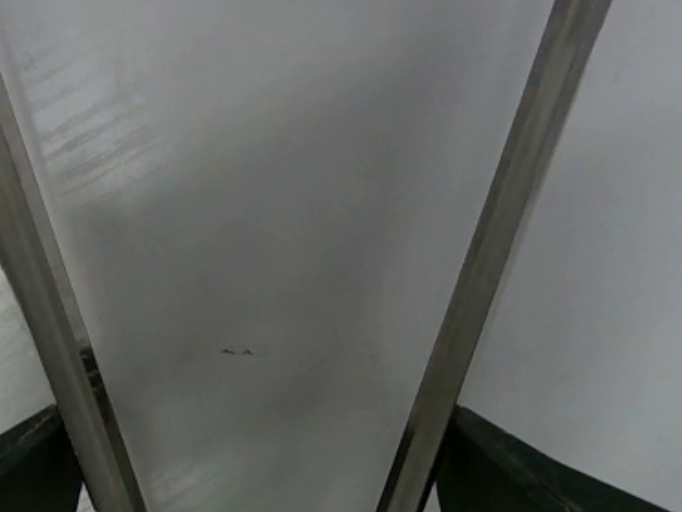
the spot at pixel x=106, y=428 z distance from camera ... 0.15 m
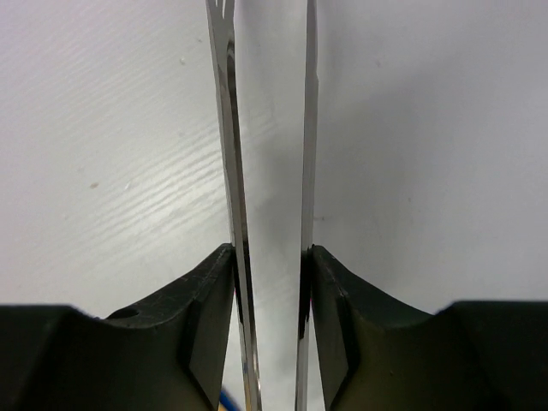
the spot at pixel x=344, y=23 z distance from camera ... 0.15 m
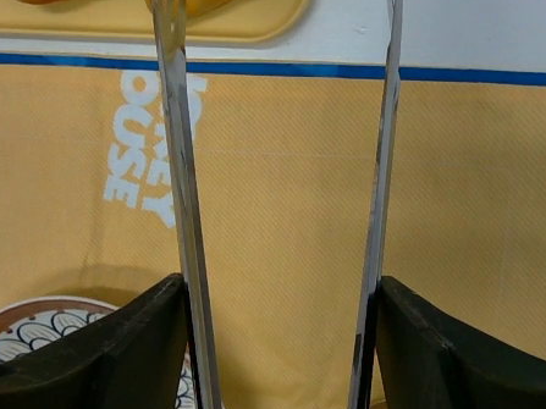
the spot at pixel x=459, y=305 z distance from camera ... 0.27 m
